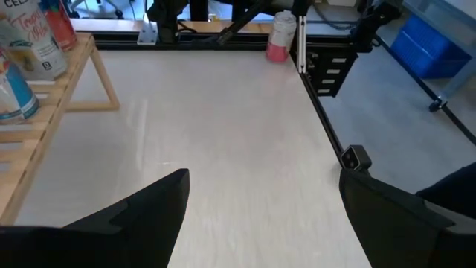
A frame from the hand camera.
In image coordinates, the gripper lies on the following side of the blue-and-silver can at (18, 100): right.
From the camera's view, the hand is located, with respect to the pink-and-white canned beverage at (28, 43), on the right.
The blue-and-silver can at (18, 100) is the target; the vertical direction the pink-and-white canned beverage at (28, 43) needs to travel in the image is down.
